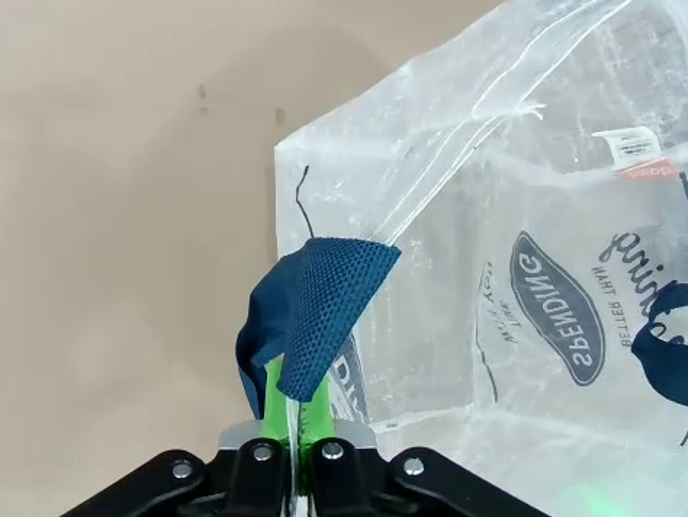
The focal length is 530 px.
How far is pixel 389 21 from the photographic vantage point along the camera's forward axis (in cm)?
40.7

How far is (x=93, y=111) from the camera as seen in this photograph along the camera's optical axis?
342 mm

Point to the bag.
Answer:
(530, 160)

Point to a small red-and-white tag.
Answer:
(633, 148)

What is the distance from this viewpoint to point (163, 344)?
1.241ft

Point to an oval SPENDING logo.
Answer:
[559,310]

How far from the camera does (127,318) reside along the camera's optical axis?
1.204 ft

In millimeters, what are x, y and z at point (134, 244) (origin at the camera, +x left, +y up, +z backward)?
(153, 10, -363)

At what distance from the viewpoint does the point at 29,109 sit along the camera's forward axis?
12.81 inches

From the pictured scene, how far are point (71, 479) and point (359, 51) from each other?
1.383 ft

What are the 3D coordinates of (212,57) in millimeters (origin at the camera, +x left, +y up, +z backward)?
(97, 151, -366)

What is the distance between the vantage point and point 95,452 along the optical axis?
1.206 ft

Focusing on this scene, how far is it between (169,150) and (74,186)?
0.246 ft

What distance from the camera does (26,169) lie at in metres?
0.330

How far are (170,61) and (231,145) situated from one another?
0.079 metres

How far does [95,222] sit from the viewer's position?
13.84 inches

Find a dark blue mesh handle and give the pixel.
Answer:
(314, 310)

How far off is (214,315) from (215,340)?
0.064ft
